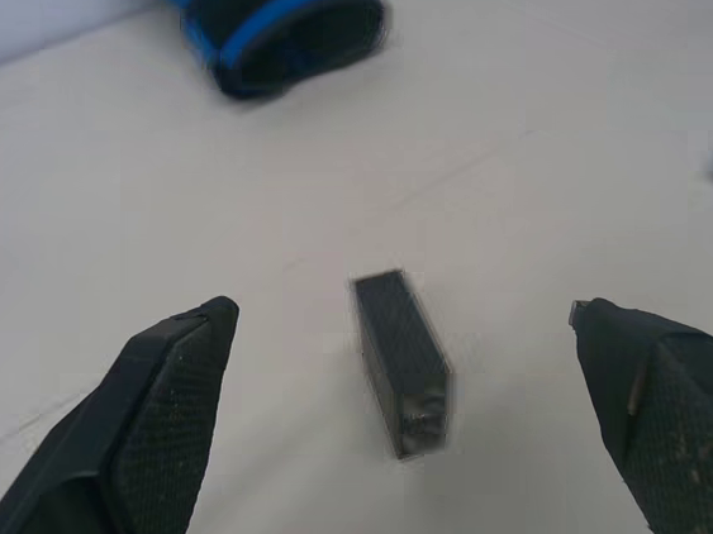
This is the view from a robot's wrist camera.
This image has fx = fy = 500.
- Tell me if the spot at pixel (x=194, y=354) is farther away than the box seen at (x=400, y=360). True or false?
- false
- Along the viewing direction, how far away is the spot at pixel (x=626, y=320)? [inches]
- about 3.2in
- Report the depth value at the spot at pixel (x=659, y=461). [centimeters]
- about 7.0cm
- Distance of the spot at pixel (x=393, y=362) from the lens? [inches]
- about 6.1in
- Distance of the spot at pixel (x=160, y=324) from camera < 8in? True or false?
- true
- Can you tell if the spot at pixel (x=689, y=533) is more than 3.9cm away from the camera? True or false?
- true
